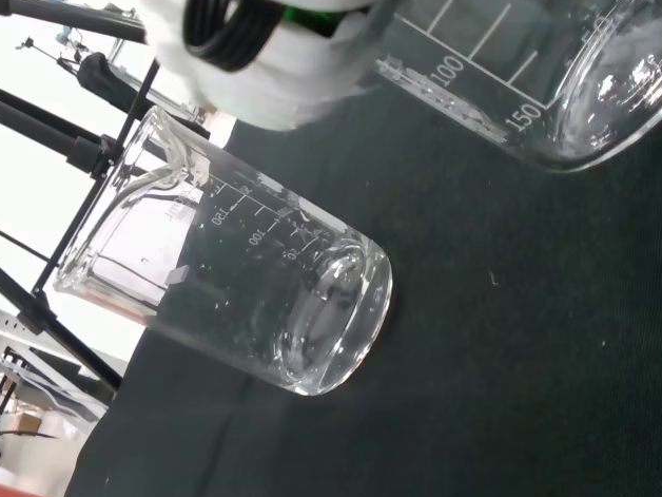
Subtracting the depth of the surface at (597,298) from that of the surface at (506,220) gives 4.4 centimetres.
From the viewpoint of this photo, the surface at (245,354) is 21.9 centimetres away.
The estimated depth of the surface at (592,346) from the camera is 14.8 centimetres.
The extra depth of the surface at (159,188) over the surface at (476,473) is 3.2 centimetres.
